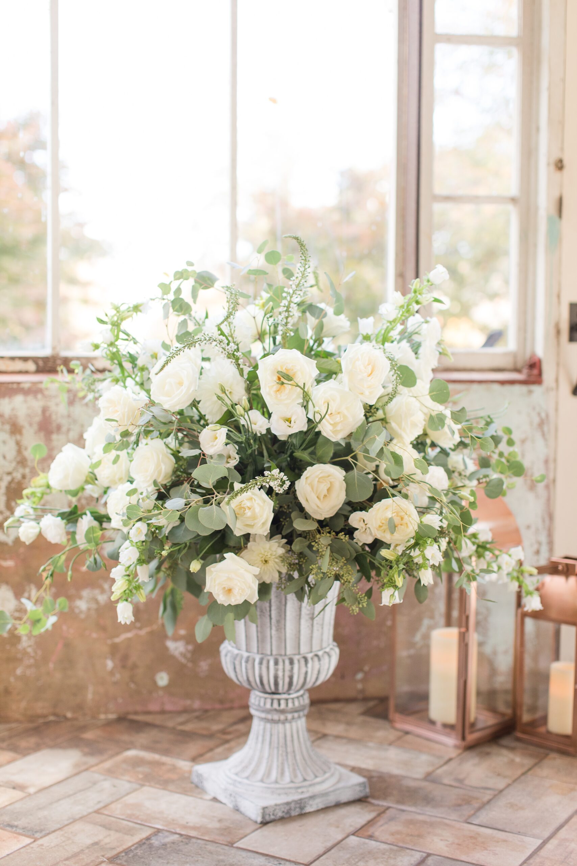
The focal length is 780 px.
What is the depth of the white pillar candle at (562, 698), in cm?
183.7
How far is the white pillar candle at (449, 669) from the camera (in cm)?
187.9
